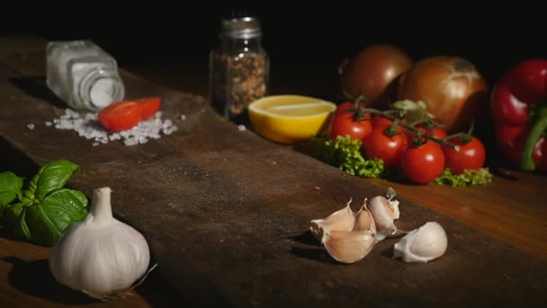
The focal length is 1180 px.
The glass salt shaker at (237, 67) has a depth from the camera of nine hundred sixty-two millimetres.
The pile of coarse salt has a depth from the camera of eight hundred seventy millimetres.
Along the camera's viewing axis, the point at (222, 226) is seven hundred ten millimetres out.
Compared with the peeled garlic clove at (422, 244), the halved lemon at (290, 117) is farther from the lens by two hundred thirty-four millimetres.
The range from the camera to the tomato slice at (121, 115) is eight hundred seventy-seven millimetres.
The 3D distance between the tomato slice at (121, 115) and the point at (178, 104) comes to ninety-four millimetres.
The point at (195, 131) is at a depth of eight hundred ninety-seven millimetres.
